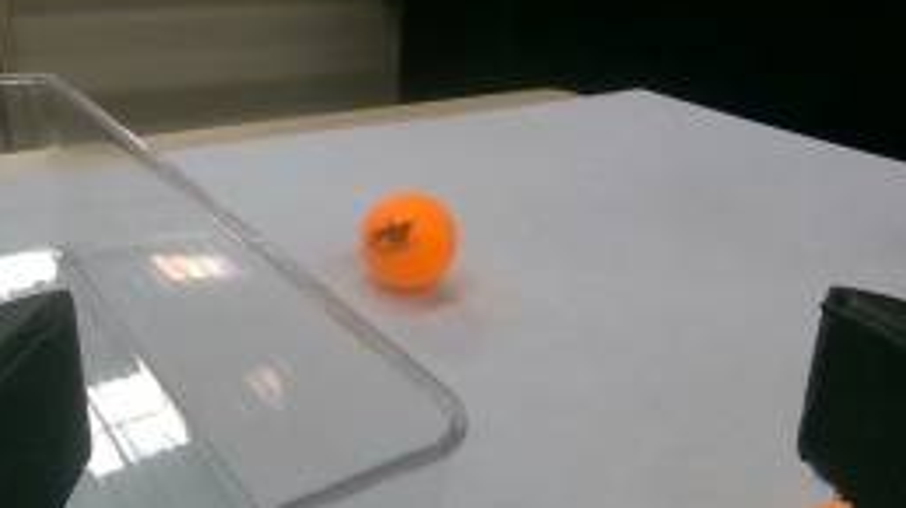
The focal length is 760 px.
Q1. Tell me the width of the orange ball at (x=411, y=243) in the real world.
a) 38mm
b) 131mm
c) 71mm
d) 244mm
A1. a

